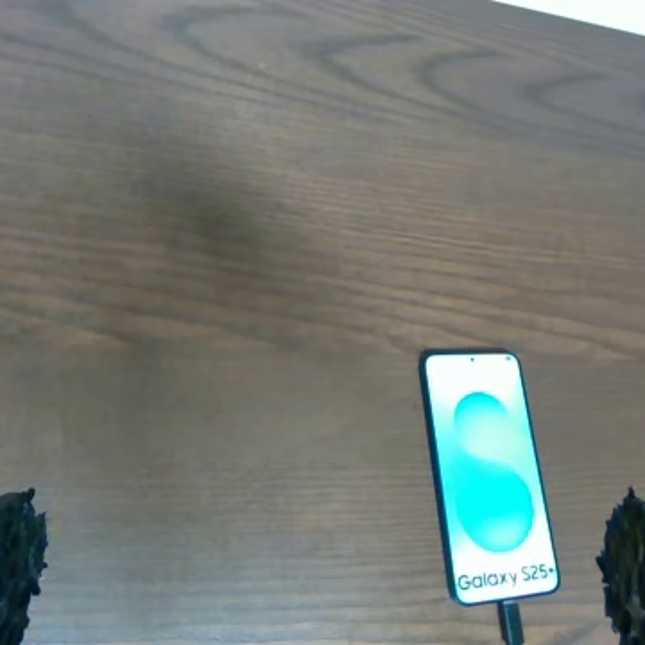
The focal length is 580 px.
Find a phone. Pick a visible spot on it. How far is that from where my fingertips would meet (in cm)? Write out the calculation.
Where the fingertips would meet: pixel (323, 529), depth: about 9.5 cm
Phone: pixel (477, 412), depth: about 38.8 cm
Ahead = object depth - fingertip depth = 38.8 - 9.5 = 29.3 cm
Right of the fingertips: about 10.0 cm
Down from the fingertips: about 2.6 cm
Straight-line distance = sqrt(ahead^2 + right^2 + down^2) = sqrt(29.3^2 + 10.0^2 + 2.6^2) = 31.1 cm
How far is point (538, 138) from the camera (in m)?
0.505
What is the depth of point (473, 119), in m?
0.490
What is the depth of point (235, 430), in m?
0.346
